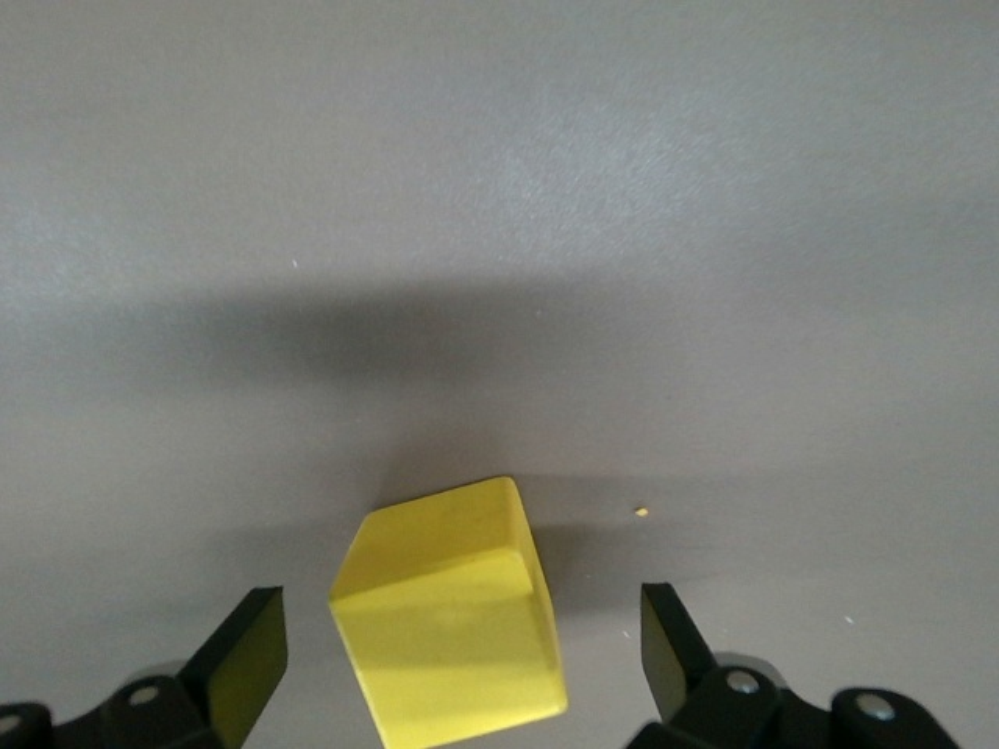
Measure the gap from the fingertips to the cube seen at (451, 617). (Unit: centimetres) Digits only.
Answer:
1.9
